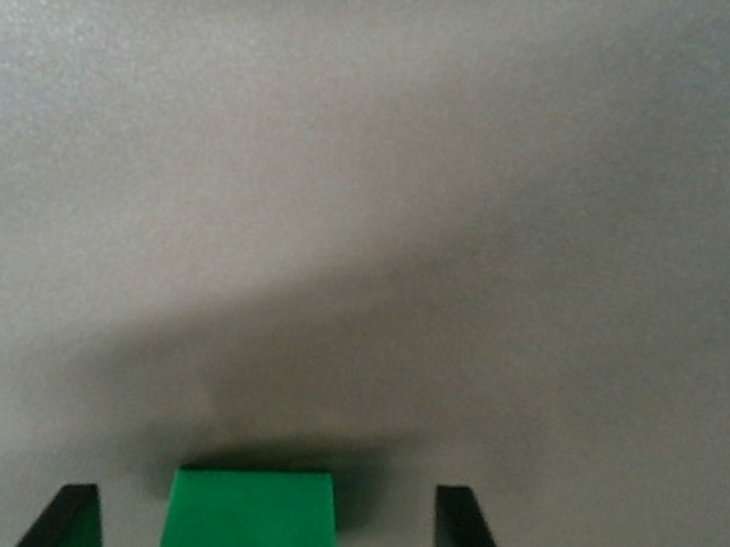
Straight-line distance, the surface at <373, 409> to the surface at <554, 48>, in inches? About 3.3 inches.
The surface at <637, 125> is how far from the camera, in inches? About 5.7 inches.
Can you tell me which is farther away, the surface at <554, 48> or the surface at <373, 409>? The surface at <373, 409>.
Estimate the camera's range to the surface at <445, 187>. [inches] About 5.8 inches.
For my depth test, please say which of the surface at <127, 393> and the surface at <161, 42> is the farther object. The surface at <127, 393>.
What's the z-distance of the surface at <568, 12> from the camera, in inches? About 5.4 inches.
